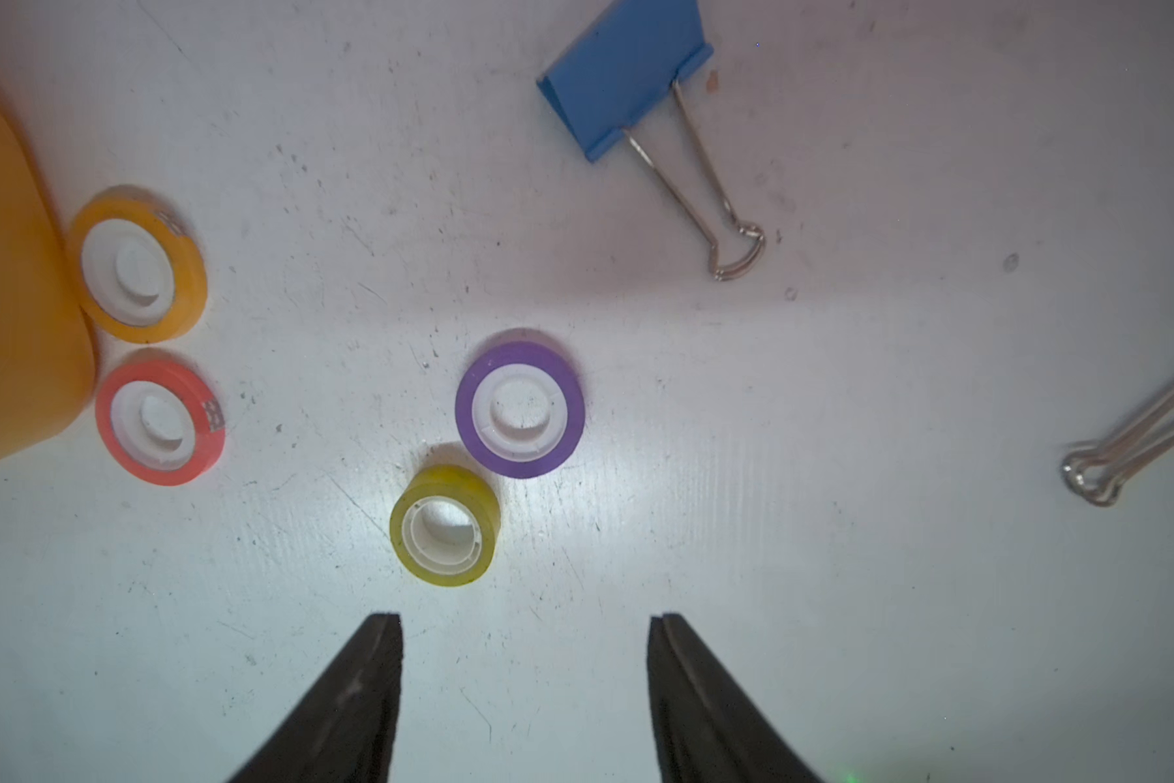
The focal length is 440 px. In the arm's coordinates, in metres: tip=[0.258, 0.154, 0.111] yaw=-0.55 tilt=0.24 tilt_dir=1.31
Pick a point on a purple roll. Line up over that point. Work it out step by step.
Purple roll: at (522, 452)
Spot straight below the gripper: (557, 460)
Error right in the picture ≈ -0.016 m
Error up in the picture ≈ 0.001 m
Picture right, in the arm's axes = (cos(yaw), sin(yaw)) = (cos(-0.55), sin(-0.55)) = (0.853, -0.523)
Picture up, in the arm's axes = (-sin(yaw), cos(yaw)) = (0.523, 0.853)
Move = error right · picture right + error up · picture up = -0.016 · (0.853, -0.523) + 0.001 · (0.523, 0.853) = (-0.013, 0.009) m
Goal = tip + move = (0.258, 0.154) + (-0.013, 0.009) = (0.245, 0.163) m
Distance to move = √((-0.013)² + 0.009²) = 0.016 m
Lined up before the move (within 0.02 m)? 0.016 < 0.02, so yes
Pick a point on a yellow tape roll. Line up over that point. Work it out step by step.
Yellow tape roll: at (447, 517)
Spot straight below the gripper: (557, 460)
Error right in the picture ≈ -0.052 m
Error up in the picture ≈ -0.032 m
Picture right, in the arm's axes = (cos(yaw), sin(yaw)) = (cos(-0.55), sin(-0.55)) = (0.853, -0.523)
Picture up, in the arm's axes = (-sin(yaw), cos(yaw)) = (0.523, 0.853)
Move = error right · picture right + error up · picture up = -0.052 · (0.853, -0.523) + (-0.032) · (0.523, 0.853) = (-0.061, 0.000) m
Goal = tip + move = (0.258, 0.154) + (-0.061, 0.000) = (0.197, 0.154) m
Distance to move = √((-0.061)² + 0.000²) = 0.061 m
Lined up before the move (within 0.02 m)? 0.061 ≥ 0.02, so no
